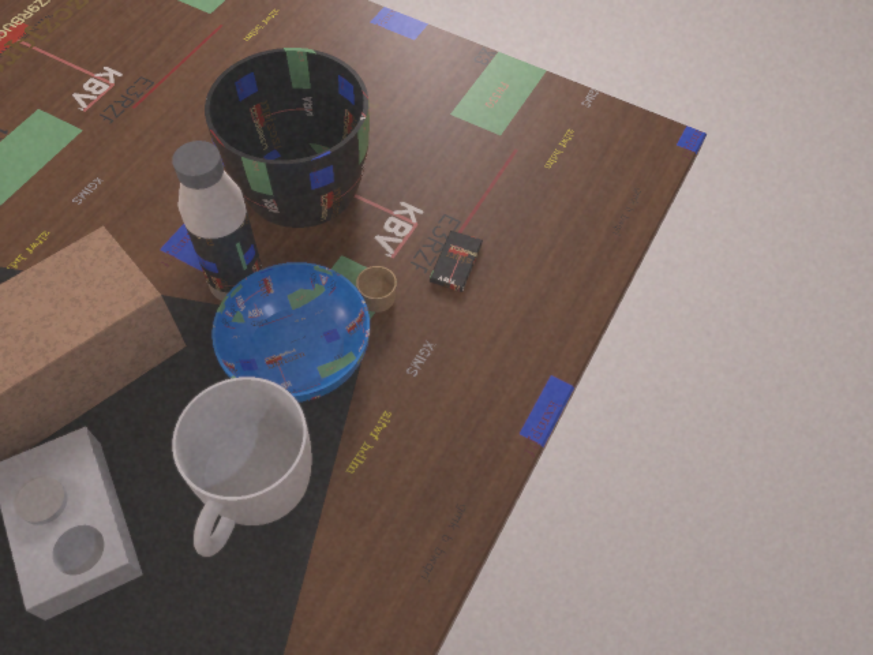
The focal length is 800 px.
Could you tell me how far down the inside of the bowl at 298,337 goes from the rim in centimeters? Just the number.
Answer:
3.1
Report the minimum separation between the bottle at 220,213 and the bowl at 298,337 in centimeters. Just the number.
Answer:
0.4
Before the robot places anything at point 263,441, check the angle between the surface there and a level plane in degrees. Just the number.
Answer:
0
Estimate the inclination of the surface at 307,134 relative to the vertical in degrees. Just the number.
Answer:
18
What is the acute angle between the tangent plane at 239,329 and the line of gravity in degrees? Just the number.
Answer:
47
